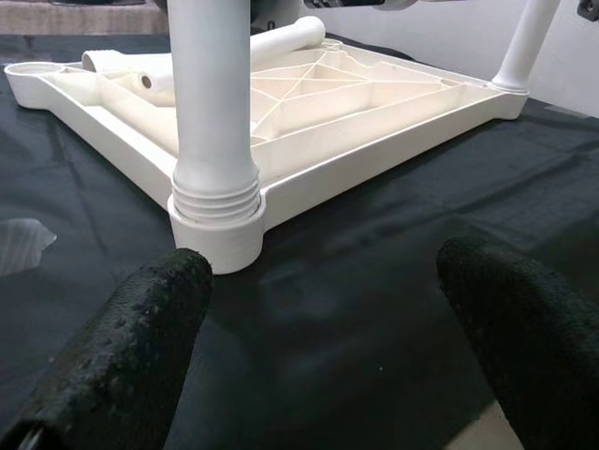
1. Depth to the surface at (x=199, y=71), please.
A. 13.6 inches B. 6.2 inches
B
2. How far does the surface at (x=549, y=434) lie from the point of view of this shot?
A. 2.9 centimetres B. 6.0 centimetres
B
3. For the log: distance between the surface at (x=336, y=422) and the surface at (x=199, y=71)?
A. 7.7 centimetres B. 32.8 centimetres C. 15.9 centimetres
C
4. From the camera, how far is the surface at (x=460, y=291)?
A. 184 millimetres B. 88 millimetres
B
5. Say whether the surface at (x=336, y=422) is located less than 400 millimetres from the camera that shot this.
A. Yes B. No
A
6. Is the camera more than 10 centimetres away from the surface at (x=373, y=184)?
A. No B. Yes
B
